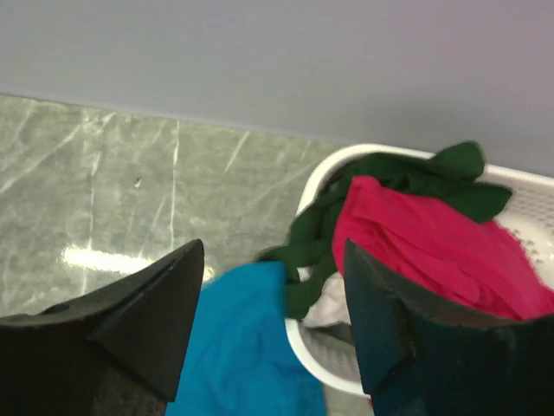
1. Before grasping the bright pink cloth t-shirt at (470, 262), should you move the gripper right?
Yes.
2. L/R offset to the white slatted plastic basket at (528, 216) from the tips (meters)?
0.300 m to the right.
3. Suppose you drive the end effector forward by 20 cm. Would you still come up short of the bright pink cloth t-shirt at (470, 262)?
No.
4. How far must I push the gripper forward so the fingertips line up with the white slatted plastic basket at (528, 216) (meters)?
About 0.173 m.
